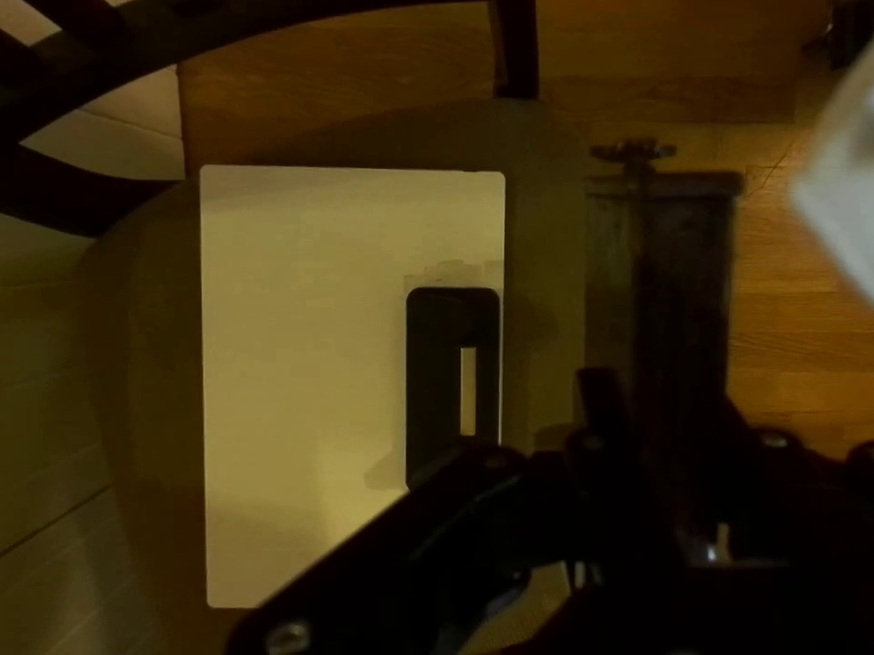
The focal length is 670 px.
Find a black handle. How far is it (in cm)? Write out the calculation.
Location: (432, 380)
Endpoints: (406, 387), (500, 387)
Apparent span = 500 - 406 = 94 px
True span ~ 6.0 cm
Distance from the camera = focal length * true span / apparent span = 670 * 6.0 / 94 = 42.8 cm
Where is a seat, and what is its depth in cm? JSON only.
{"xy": [544, 234], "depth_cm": 44.2}
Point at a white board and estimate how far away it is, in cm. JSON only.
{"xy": [306, 362], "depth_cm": 44.0}
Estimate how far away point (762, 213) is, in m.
0.909
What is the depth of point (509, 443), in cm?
45.2
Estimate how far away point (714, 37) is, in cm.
86.9
